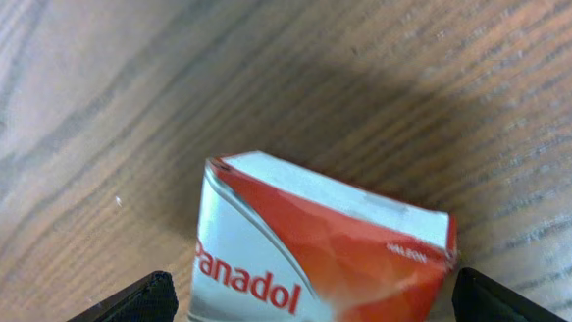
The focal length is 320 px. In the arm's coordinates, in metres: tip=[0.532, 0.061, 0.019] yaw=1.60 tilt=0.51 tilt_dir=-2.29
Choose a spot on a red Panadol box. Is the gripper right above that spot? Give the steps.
Red Panadol box: at (325, 259)
Where the gripper would land: (303, 286)
Gap right in the image ≈ 0.009 m
Gap up in the image ≈ 0.013 m
Image right, in the arm's axes = (cos(yaw), sin(yaw)) = (cos(1.60), sin(1.60)) = (-0.029, 1.000)
Image up, in the arm's axes = (-sin(yaw), cos(yaw)) = (-1.000, -0.029)
Move = gap right × image right + gap up × image up = 0.009 × (-0.029, 1.000) + 0.013 × (-1.000, -0.029) = (-0.013, 0.009) m
Goal = tip + move = (0.532, 0.061) + (-0.013, 0.009) = (0.519, 0.070) m
Length of the move = √((-0.013)² + 0.009²) = 0.016 m
Lined up (within 0.02 m)? 0.016 < 0.02, so yes
